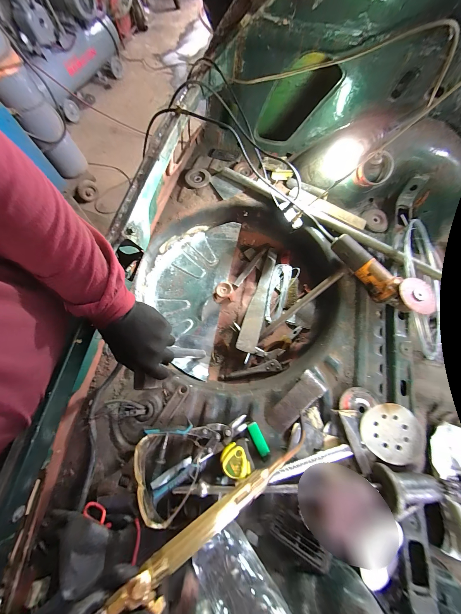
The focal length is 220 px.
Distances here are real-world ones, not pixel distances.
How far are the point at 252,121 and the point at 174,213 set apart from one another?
0.40 meters

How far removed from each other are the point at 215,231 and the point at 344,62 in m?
0.55

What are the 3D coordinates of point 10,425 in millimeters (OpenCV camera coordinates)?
(-251, 135, 250)

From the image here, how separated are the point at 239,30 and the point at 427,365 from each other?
43.81 inches

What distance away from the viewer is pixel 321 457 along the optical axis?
1.562 feet

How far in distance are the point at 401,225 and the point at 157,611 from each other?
982 millimetres

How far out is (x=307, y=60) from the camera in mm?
588

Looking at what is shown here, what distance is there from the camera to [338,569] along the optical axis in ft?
1.25

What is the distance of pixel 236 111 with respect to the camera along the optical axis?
2.492 feet

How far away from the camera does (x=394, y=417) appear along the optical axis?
508 mm

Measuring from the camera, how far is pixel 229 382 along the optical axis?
686 mm

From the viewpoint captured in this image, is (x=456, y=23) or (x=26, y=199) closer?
(x=26, y=199)

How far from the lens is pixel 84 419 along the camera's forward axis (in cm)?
52.8

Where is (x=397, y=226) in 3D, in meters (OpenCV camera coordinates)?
(0.528, -0.256, 0.713)

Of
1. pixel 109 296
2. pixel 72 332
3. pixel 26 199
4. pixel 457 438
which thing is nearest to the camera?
pixel 26 199

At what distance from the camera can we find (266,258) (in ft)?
2.73

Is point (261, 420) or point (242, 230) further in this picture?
point (242, 230)

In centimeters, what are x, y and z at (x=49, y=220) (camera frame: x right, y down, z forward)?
(-19.8, -9.5, 24.2)

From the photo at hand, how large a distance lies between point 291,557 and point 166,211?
3.048 ft

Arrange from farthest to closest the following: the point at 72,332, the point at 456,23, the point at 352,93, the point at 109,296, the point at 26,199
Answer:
the point at 352,93
the point at 456,23
the point at 72,332
the point at 109,296
the point at 26,199

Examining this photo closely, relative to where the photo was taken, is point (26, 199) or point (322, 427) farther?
point (322, 427)

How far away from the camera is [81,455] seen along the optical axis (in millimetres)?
511

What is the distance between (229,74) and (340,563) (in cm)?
116.4
